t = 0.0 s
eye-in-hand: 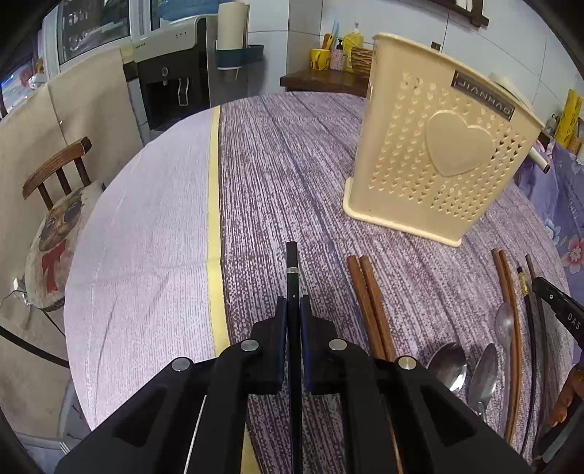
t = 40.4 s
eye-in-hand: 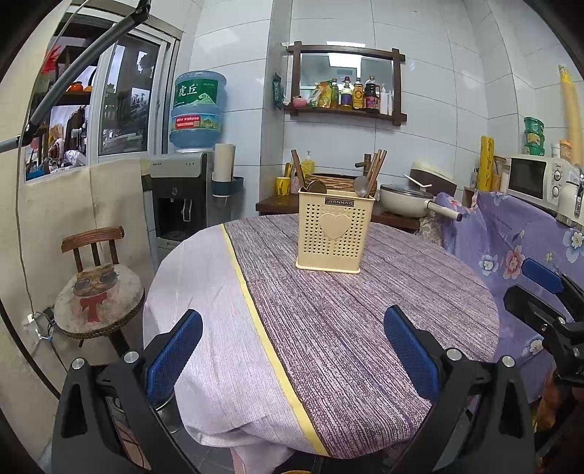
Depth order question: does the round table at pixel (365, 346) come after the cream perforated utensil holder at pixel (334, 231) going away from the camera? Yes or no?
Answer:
no
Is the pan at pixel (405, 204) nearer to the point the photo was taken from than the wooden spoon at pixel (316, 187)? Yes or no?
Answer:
no
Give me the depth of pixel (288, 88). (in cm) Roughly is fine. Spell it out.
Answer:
one hundred twenty-one centimetres
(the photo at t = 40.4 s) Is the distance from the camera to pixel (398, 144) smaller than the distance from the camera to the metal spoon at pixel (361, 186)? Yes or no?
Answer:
no
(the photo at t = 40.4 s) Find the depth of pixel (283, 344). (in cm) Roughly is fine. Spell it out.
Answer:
twenty-six centimetres
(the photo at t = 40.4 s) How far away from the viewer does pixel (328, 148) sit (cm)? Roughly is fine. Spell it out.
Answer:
one hundred thirty-two centimetres
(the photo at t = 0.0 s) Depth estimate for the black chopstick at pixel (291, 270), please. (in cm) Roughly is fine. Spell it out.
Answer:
fourteen centimetres
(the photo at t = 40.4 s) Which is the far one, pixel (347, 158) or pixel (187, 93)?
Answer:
pixel (347, 158)
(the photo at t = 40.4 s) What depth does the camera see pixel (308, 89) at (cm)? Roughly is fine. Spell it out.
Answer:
one hundred twenty centimetres
